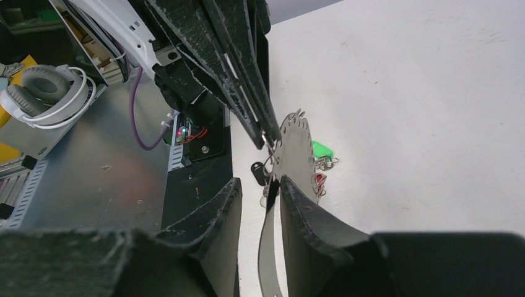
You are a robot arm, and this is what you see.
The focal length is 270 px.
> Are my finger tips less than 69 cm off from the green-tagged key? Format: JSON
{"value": true}
